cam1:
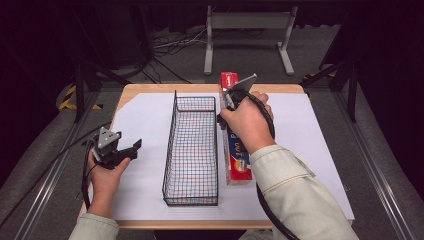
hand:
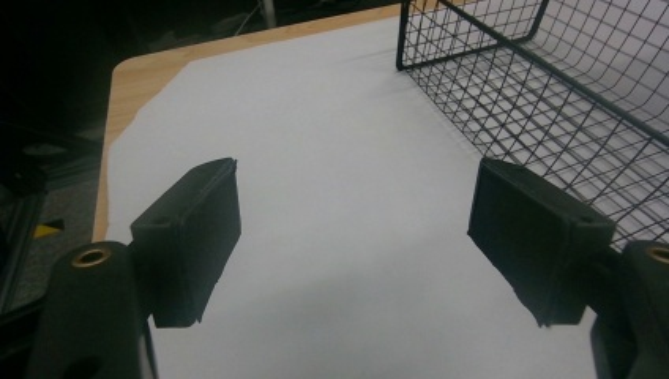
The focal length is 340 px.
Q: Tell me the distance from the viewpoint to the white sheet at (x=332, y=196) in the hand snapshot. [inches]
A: 8.5
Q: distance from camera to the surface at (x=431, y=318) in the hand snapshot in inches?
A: 6.4
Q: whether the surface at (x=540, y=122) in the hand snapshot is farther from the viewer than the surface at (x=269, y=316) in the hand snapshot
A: Yes.
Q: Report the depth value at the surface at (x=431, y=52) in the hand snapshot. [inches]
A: 12.9
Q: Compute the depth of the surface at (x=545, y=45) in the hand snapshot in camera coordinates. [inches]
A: 13.3
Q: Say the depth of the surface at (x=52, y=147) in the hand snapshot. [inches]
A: 45.0
